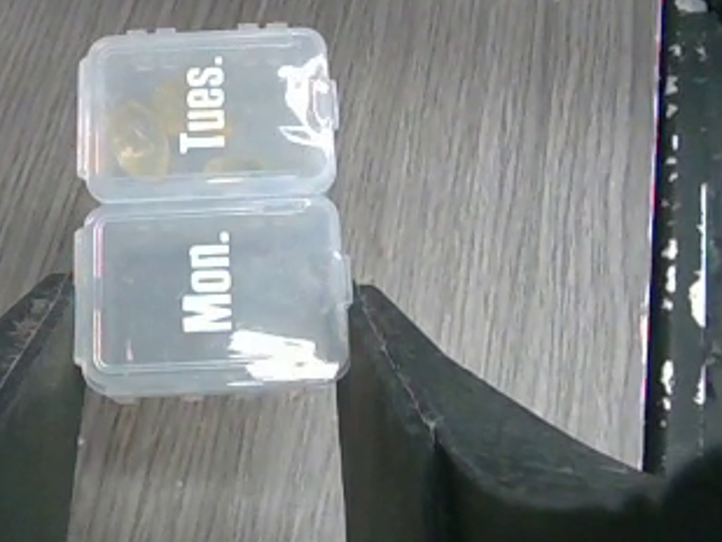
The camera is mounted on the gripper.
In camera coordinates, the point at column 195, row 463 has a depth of 208 millimeters.
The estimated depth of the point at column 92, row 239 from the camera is 132 millimeters.
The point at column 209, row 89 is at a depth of 139 millimeters.
